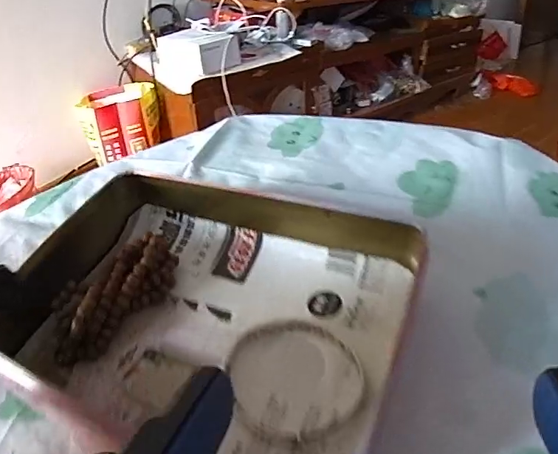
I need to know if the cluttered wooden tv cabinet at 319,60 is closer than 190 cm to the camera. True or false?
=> true
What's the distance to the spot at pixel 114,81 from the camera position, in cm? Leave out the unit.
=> 140.8
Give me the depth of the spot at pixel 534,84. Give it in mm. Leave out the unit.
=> 2130
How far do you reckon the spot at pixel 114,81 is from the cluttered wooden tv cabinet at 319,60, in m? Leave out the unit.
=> 0.684
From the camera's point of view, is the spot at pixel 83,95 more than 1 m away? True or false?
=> true
